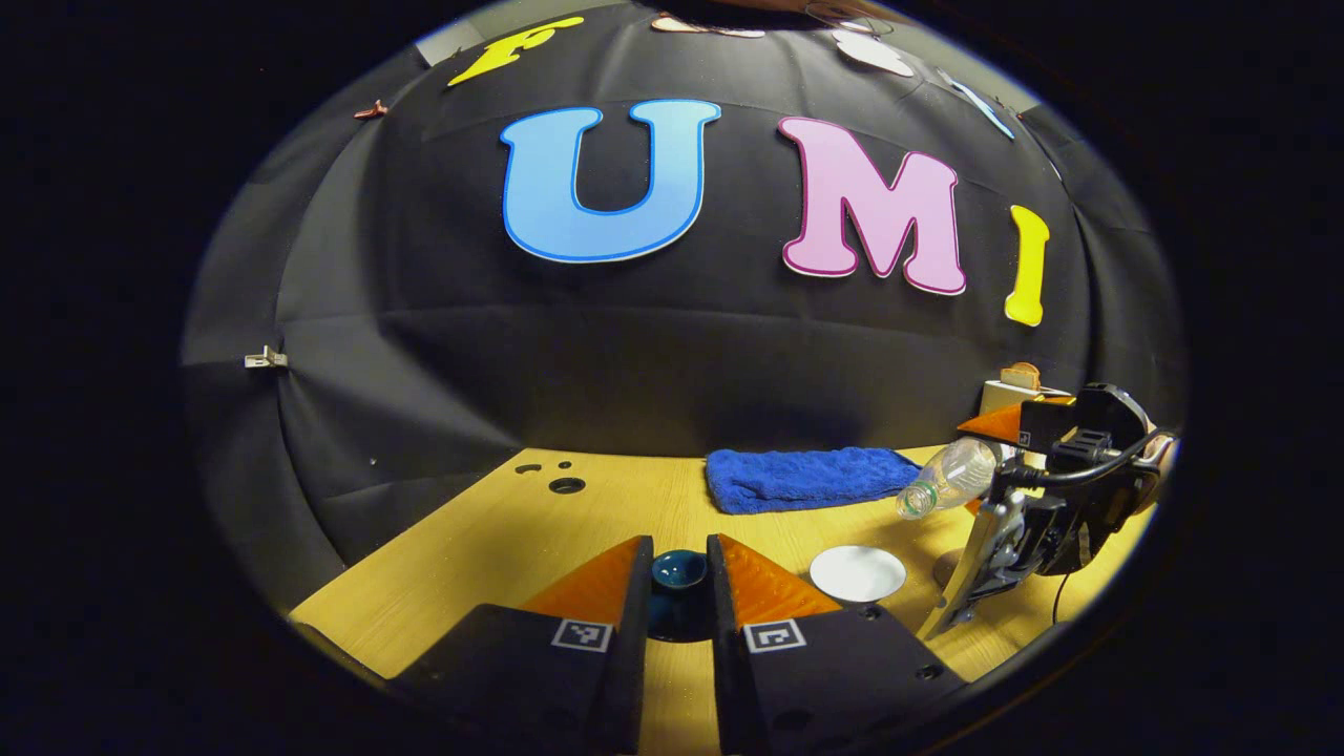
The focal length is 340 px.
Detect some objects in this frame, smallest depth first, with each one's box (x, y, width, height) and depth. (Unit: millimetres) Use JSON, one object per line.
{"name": "pink letter M", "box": [778, 118, 188, 177], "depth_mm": 360}
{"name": "blue letter U", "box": [501, 100, 220, 162], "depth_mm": 377}
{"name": "blue towel", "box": [706, 447, 215, 67], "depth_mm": 418}

